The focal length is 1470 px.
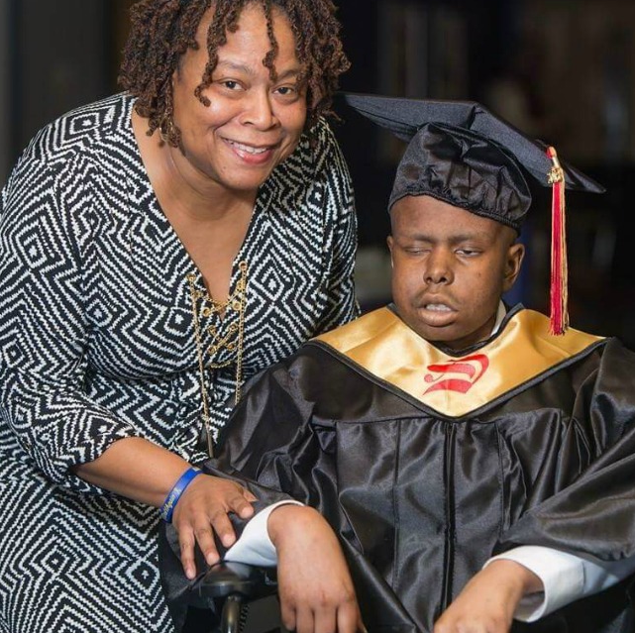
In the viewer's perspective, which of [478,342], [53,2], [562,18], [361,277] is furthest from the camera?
[562,18]

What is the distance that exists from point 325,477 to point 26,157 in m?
0.74

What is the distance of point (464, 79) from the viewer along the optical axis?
49.0 feet

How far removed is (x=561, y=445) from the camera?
93.2 inches

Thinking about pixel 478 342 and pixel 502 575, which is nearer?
pixel 502 575

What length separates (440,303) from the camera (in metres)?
2.42

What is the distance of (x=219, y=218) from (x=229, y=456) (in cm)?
42

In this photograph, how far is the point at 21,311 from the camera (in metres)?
2.44

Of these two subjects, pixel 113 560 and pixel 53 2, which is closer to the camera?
pixel 113 560

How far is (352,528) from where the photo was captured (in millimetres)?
2387

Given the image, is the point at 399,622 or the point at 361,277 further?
the point at 361,277

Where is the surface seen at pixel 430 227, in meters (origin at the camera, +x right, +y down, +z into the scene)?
(0.19, -0.15, 2.41)

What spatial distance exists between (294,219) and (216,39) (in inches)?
18.0

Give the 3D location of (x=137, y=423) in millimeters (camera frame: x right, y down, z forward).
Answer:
(-319, 190, 2603)

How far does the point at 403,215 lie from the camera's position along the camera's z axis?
2450mm

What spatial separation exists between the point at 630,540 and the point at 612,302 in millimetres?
9110

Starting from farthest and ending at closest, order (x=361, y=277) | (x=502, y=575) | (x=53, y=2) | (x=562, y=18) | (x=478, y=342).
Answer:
(x=562, y=18)
(x=53, y=2)
(x=361, y=277)
(x=478, y=342)
(x=502, y=575)

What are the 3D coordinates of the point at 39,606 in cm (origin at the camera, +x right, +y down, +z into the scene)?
(-48, 50, 255)

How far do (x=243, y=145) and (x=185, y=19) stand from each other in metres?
0.22

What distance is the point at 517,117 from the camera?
13163 millimetres

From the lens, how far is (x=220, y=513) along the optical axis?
2229mm

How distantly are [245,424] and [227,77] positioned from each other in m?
0.59

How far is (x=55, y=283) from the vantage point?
243cm
